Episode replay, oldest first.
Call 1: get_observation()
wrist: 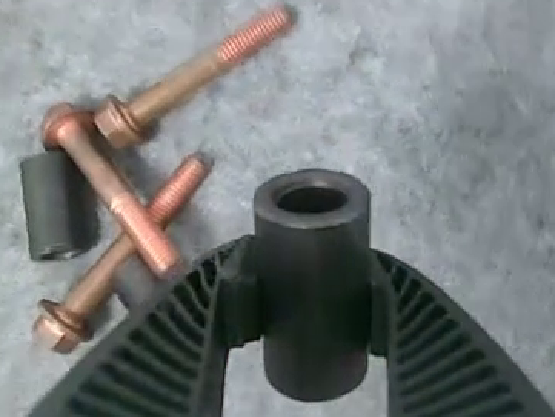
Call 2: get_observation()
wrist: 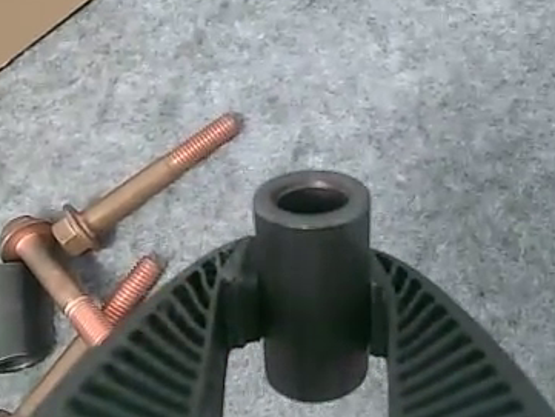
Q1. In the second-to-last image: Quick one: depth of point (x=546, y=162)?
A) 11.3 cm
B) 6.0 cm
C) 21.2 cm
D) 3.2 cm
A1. C) 21.2 cm

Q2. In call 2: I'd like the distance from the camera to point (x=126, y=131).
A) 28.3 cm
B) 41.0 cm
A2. A) 28.3 cm

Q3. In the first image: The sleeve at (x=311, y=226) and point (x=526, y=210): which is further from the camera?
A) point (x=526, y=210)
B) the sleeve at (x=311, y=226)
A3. A) point (x=526, y=210)

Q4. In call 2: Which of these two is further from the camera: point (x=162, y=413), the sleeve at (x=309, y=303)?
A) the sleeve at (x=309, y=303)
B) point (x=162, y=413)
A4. A) the sleeve at (x=309, y=303)

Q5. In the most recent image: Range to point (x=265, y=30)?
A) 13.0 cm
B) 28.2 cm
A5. B) 28.2 cm

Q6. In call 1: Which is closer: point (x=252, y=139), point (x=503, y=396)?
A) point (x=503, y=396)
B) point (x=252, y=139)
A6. A) point (x=503, y=396)

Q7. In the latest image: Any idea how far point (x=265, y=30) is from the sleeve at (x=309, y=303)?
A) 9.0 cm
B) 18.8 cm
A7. B) 18.8 cm

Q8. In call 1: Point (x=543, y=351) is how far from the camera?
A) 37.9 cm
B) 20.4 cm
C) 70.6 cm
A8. B) 20.4 cm

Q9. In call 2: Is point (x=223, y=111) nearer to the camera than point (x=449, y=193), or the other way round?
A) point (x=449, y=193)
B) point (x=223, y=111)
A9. A) point (x=449, y=193)

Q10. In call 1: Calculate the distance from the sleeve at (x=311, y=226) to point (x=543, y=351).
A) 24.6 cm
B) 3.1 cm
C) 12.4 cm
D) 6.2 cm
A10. C) 12.4 cm

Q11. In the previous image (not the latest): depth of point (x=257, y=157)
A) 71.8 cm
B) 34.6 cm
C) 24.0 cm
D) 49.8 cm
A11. C) 24.0 cm

